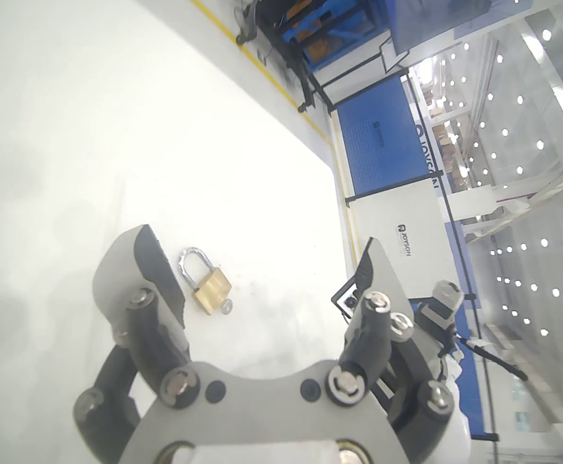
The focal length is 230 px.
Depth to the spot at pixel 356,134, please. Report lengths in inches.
122.1
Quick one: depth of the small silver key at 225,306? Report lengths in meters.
0.278
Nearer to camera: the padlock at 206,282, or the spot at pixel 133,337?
spot at pixel 133,337
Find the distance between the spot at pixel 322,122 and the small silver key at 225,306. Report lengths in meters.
3.246
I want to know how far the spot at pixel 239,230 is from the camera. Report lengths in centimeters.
32.5
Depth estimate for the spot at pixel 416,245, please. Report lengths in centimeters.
262.6
